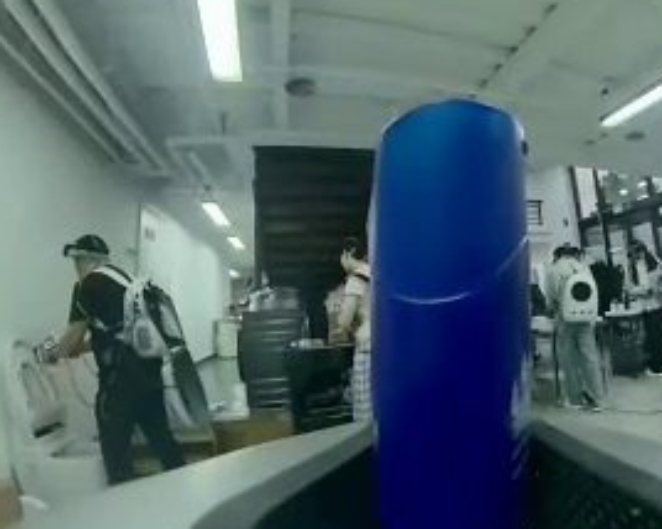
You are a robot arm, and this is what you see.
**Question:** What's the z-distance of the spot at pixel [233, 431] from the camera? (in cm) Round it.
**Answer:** The spot at pixel [233, 431] sits 315 cm from the camera.

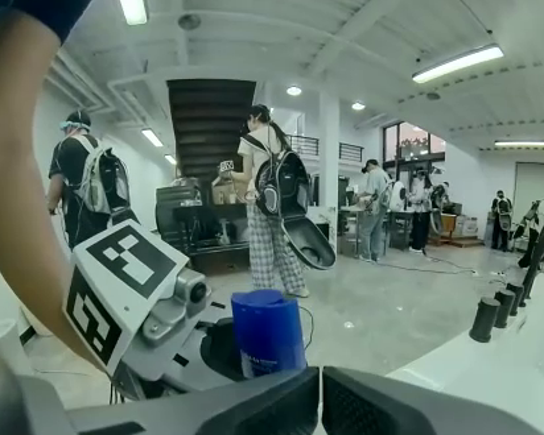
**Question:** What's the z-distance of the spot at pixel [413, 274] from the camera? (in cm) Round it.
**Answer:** The spot at pixel [413, 274] sits 208 cm from the camera.

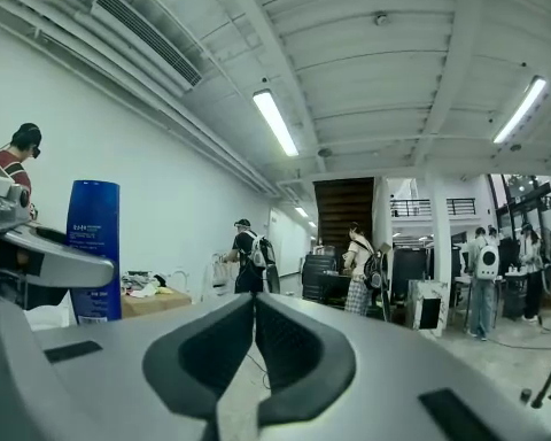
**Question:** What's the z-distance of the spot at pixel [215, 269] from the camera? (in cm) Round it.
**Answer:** The spot at pixel [215, 269] sits 284 cm from the camera.

